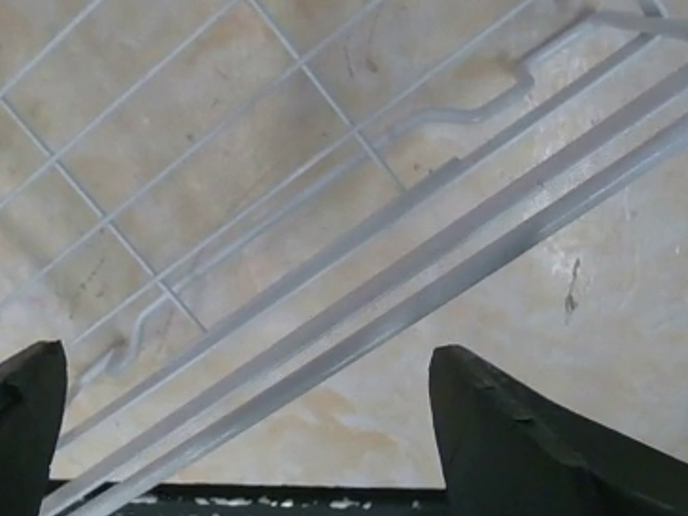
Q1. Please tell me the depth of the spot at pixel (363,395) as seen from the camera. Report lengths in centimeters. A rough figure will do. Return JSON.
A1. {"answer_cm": 31}

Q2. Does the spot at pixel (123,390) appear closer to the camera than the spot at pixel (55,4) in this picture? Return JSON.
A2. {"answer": false}

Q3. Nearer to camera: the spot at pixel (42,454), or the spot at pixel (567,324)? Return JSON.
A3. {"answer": "spot at pixel (42,454)"}

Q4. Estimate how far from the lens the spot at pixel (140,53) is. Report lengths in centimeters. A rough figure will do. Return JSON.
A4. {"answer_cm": 27}

